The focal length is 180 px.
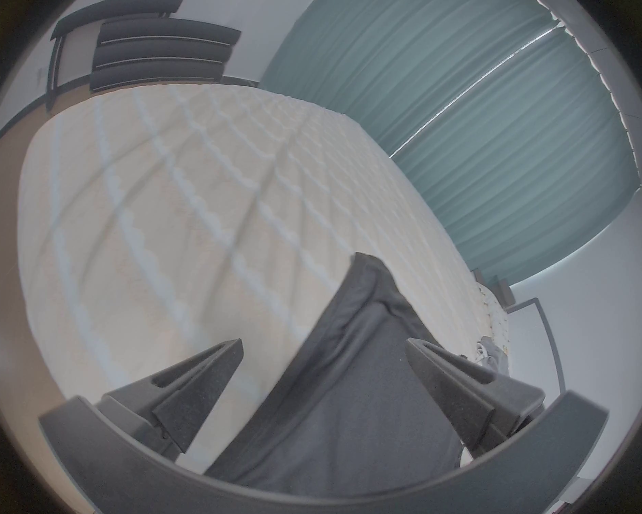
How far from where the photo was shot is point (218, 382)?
0.067m

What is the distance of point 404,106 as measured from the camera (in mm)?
1027

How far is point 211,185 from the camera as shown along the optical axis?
192 millimetres

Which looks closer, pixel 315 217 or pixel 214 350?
pixel 214 350

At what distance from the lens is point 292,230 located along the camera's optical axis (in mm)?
239

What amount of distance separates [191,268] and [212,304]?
3.9 cm

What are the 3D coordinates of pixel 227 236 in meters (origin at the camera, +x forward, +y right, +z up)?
(0.176, -0.101, 0.022)

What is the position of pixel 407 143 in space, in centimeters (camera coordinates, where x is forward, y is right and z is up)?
(118.3, 69.3, 90.7)

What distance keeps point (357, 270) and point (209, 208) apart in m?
0.214

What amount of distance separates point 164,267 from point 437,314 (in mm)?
554

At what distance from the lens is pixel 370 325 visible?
23.3 cm

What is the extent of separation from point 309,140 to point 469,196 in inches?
57.04

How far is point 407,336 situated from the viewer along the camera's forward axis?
0.282 m

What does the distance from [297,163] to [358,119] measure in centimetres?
142.1

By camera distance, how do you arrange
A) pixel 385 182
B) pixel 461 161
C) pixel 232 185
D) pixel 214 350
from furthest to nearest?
pixel 461 161, pixel 385 182, pixel 232 185, pixel 214 350

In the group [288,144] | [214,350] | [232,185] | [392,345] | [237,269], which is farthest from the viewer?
[288,144]

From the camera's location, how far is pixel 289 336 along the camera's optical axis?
0.566ft

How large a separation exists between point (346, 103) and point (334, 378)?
182.9 centimetres

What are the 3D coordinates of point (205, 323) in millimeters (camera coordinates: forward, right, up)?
(131, -100, -57)

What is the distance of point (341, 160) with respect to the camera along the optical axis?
471 mm

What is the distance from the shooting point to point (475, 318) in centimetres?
68.7

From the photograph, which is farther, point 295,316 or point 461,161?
point 461,161

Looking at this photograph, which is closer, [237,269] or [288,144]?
[237,269]
